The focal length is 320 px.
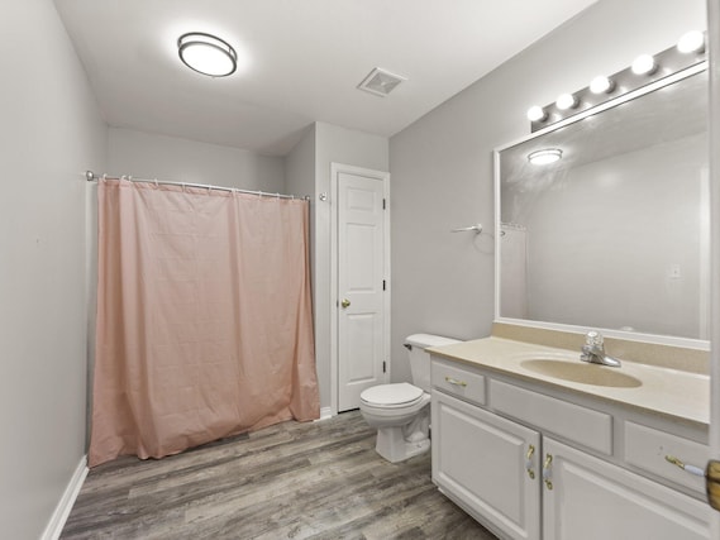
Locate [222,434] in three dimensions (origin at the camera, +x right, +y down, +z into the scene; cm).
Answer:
(-101, 120, 236)

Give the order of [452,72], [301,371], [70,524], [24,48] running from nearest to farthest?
[24,48] < [70,524] < [452,72] < [301,371]

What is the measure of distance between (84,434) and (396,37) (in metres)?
2.99

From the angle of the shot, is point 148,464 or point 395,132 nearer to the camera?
point 148,464

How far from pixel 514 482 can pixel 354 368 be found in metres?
1.65

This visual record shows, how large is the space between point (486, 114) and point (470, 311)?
1269 mm

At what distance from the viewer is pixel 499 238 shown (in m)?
1.94

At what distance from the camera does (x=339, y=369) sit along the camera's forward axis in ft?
8.95

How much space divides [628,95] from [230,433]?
308cm

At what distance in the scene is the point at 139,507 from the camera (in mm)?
1679

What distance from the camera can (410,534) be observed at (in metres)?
1.48

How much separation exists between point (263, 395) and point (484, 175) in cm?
228

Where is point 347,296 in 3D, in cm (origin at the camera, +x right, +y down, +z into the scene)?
(-11, 23, 276)

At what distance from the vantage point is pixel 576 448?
1.11m

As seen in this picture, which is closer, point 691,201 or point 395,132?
point 691,201

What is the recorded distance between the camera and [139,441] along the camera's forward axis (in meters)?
2.14

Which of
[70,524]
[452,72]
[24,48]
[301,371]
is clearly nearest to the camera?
[24,48]

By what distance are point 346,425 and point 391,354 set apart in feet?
2.37

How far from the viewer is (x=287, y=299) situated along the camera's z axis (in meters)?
2.69

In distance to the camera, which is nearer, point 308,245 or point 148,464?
point 148,464

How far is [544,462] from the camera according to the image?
1185 mm

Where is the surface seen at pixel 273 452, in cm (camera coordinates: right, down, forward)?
(-58, 123, 218)

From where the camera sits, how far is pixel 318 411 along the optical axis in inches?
104
